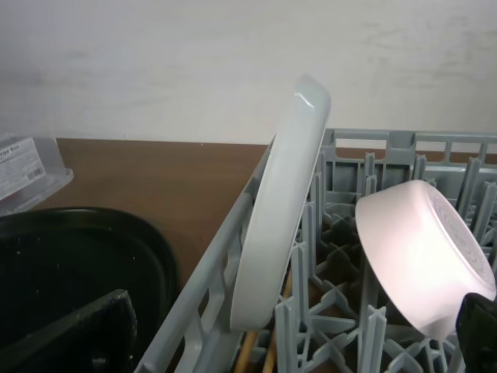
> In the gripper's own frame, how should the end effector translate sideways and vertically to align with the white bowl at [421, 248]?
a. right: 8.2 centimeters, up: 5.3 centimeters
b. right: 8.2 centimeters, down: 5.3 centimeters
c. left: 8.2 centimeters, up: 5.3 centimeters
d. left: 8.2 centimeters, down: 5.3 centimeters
b
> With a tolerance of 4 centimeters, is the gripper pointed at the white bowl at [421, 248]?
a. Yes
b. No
b
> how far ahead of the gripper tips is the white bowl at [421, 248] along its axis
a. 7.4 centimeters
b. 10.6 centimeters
b
